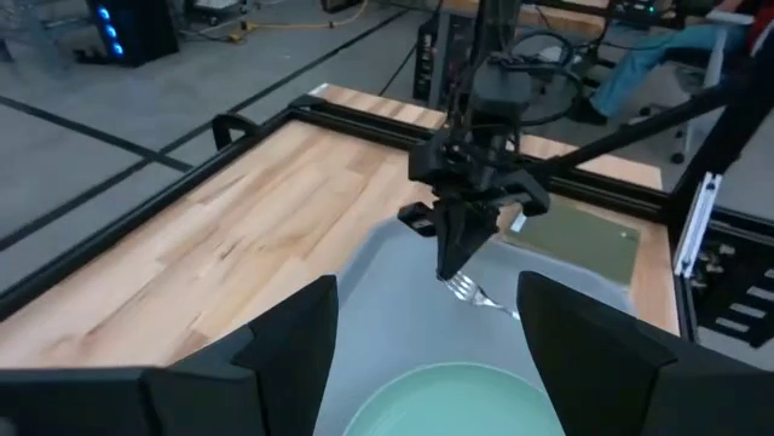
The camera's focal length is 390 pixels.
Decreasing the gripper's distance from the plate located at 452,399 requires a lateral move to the right.
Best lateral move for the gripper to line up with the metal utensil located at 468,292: right.
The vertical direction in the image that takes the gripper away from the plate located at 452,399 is up.
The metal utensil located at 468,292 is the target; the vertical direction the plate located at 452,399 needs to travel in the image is up.
